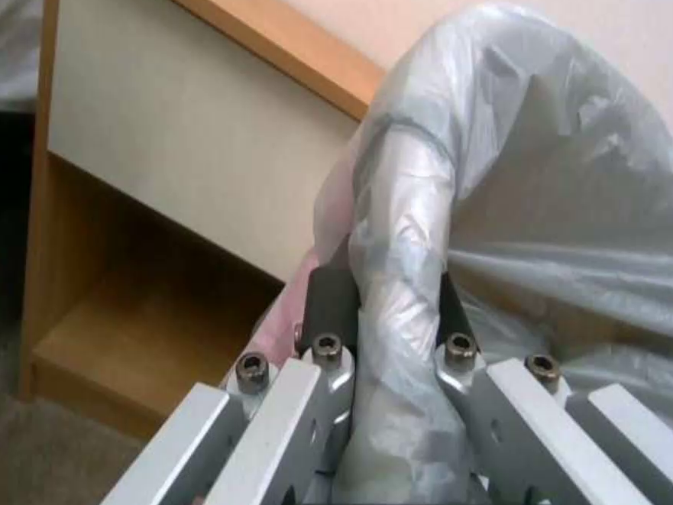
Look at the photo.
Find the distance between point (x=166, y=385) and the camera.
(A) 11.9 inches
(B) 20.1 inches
(B) 20.1 inches
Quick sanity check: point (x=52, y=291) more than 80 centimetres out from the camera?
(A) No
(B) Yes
(A) No
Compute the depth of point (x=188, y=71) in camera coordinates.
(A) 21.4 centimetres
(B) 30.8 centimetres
(B) 30.8 centimetres
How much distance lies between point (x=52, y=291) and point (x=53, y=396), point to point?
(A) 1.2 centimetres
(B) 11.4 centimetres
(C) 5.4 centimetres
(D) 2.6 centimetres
(B) 11.4 centimetres
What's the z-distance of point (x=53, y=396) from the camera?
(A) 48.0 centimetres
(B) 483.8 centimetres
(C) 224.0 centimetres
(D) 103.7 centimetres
(A) 48.0 centimetres
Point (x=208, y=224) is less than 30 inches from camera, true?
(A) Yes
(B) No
(A) Yes
